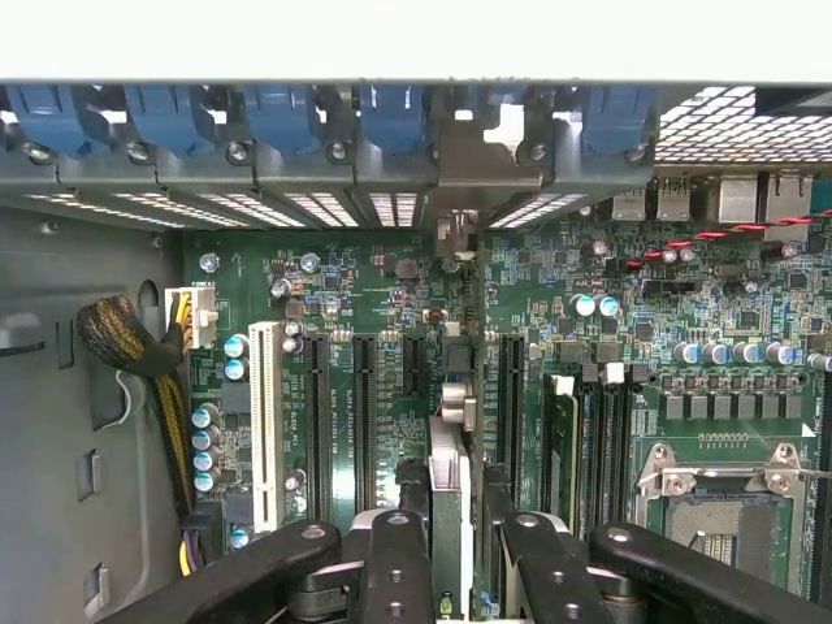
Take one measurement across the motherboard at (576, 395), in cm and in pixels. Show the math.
Physical size: about 27.6 cm
Edges: (189, 371), (823, 411)
Size in pixels = sqrt((823 - 189)^2 + (411 - 371)^2) = 635 px
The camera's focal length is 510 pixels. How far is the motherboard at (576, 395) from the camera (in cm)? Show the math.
Distance = focal length * physical size / size in pixels = 510 * 27.6 / 635 = 22.2 cm
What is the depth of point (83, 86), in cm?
9.1
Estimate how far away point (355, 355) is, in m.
0.214
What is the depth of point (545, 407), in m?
0.218
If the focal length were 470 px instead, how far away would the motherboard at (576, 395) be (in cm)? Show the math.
Distance = focal length * physical size / size in pixels = 470 * 27.6 / 635 = 20.4 cm
